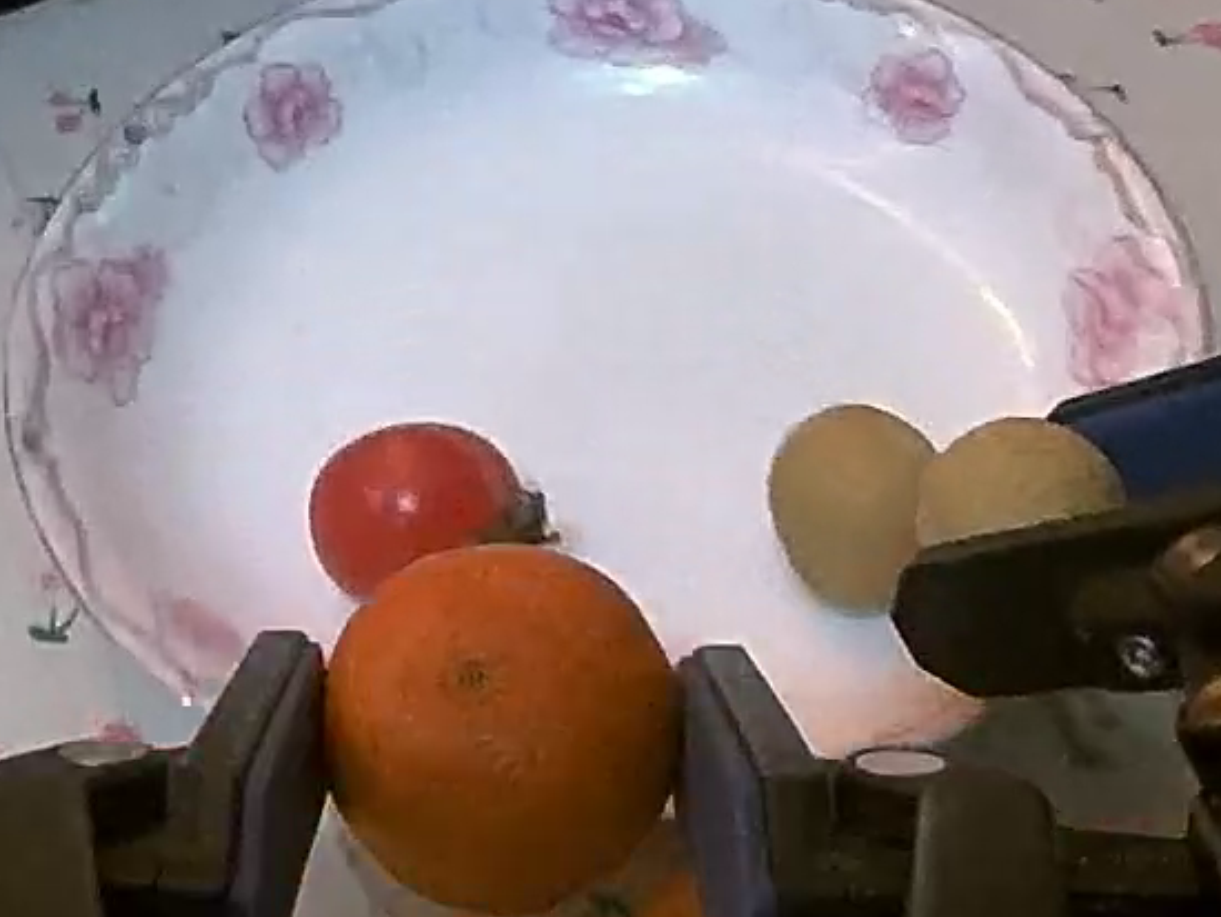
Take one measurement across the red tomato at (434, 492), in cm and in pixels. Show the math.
True span ≈ 2.8 cm
Opposite edges: (312, 533), (508, 468)
Span in the image = √((508 - 312)² + (533 - 468)²) = 206 px
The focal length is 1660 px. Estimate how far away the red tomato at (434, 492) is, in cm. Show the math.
Depth = focal length · true span / span in the image = 1660 · 2.8 / 206 = 22.6 cm
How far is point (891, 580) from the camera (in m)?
0.22
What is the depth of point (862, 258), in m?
0.28
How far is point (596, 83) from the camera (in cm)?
30.7
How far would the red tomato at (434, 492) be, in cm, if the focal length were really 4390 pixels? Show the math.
Depth = focal length · true span / span in the image = 4390 · 2.8 / 206 = 59.7 cm
